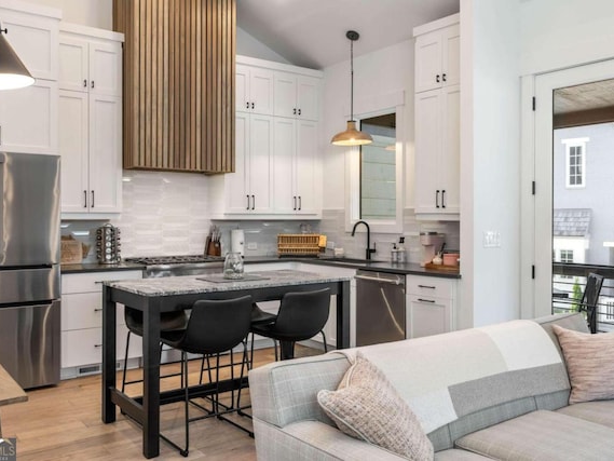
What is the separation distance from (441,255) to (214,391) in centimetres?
229

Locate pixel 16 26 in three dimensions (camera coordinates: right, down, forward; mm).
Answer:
(-2218, -1558, 4427)

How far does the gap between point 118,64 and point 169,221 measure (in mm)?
1554

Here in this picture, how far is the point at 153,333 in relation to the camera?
319cm

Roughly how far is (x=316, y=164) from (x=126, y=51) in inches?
92.0

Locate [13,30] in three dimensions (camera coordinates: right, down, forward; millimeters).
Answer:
(-2240, -1524, 4422)

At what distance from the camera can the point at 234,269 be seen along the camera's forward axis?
3804 millimetres

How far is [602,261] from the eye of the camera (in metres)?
4.28

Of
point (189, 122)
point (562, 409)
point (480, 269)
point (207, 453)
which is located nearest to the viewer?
point (562, 409)

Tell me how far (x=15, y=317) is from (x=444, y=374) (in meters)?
3.30

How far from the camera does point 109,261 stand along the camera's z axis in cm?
517

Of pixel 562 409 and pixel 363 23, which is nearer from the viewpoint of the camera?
pixel 562 409

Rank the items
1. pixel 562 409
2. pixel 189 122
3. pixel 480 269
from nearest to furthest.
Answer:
1. pixel 562 409
2. pixel 480 269
3. pixel 189 122

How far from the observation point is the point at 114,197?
5.10 m

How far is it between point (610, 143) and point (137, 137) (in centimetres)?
373

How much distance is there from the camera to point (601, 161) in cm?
430

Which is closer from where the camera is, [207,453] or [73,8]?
[207,453]

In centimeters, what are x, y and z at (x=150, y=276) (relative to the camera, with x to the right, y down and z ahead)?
(-133, 39, 494)

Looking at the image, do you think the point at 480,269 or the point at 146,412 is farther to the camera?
the point at 480,269

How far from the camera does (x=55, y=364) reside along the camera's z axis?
4461mm

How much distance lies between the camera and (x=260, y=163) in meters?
6.04

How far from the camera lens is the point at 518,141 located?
483 cm

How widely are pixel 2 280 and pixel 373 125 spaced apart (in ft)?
12.3
